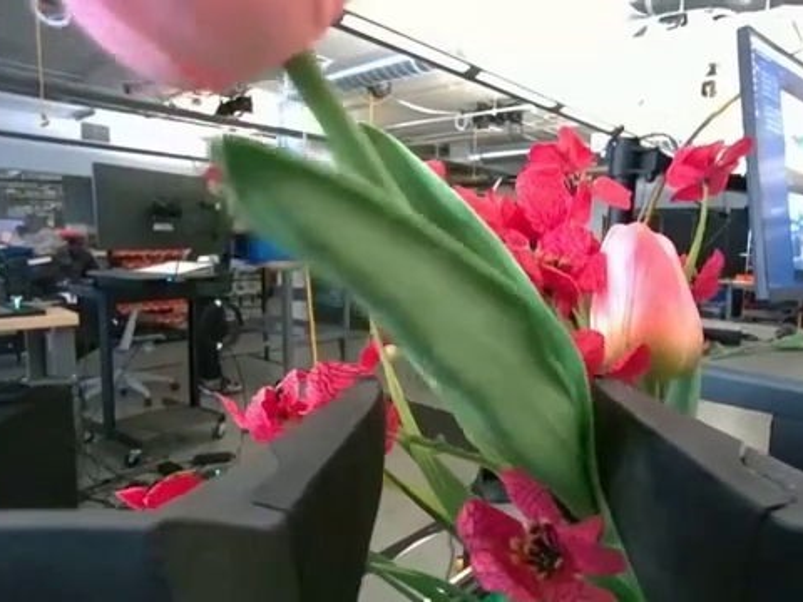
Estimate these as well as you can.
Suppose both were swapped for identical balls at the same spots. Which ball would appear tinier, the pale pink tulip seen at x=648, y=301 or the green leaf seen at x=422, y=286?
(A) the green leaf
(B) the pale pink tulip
B

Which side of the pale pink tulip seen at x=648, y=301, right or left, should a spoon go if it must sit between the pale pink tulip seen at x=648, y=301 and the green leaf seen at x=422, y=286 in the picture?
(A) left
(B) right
A

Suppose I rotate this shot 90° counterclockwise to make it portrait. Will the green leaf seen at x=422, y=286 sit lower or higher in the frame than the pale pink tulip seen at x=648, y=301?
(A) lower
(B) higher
A

